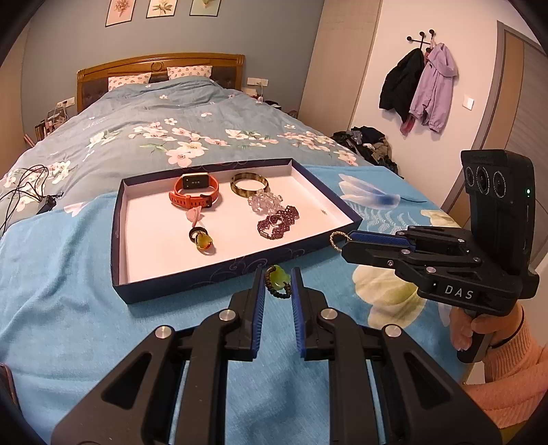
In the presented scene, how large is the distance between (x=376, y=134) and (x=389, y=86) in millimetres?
449

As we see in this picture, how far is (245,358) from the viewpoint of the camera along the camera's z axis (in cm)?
6.7

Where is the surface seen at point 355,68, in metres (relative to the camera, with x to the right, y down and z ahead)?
(0.782, -1.506, 1.574)

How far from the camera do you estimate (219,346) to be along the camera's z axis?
61mm

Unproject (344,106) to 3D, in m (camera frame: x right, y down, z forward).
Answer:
(0.693, -1.167, 1.862)

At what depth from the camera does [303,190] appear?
35.7cm

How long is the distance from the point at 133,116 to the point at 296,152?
0.736 meters

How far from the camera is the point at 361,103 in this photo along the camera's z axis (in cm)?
167.8

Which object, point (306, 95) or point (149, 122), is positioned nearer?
point (149, 122)

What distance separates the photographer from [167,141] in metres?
0.523

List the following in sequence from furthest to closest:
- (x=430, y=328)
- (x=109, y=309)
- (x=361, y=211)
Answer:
(x=361, y=211), (x=430, y=328), (x=109, y=309)

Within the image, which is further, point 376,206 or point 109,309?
point 376,206

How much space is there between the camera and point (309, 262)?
23.7cm

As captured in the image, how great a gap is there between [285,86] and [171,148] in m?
2.271

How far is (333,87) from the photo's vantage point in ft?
6.225

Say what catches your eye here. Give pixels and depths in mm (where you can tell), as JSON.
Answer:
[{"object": "yellow stone ring", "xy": [202, 239]}, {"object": "pale green stone pendant", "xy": [278, 280], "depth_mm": 125}, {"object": "gold beaded ring", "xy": [337, 238]}, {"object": "blue flowered blanket", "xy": [61, 280]}]

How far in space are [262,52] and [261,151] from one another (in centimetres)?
200.1

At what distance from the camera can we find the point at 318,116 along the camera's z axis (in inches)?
87.66
